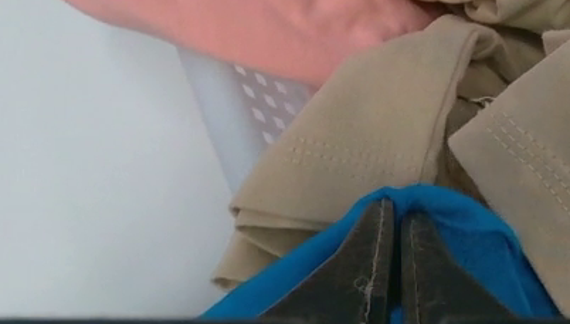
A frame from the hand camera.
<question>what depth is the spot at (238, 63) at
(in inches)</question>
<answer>approximately 8.7 in</answer>
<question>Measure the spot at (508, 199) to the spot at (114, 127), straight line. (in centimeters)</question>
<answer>approximately 26.6 cm</answer>
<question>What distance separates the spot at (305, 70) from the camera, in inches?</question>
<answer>approximately 8.7 in</answer>
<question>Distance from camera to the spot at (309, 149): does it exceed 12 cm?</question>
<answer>yes</answer>
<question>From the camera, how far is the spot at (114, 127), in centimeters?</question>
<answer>approximately 36.9 cm</answer>
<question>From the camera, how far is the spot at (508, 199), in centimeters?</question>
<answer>approximately 15.2 cm</answer>
